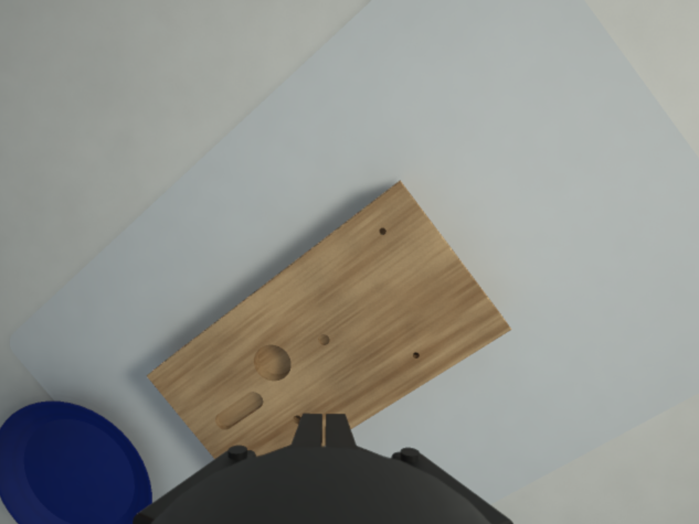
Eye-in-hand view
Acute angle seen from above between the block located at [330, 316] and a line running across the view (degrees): 38
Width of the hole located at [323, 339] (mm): 7
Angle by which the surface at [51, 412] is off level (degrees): 27
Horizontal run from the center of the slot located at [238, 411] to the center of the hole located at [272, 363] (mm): 43
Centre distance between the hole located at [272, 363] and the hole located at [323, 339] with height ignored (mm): 38
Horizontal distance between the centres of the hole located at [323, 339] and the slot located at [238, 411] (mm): 79
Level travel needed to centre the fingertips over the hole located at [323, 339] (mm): 32
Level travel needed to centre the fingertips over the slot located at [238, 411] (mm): 111
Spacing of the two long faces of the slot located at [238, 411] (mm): 13
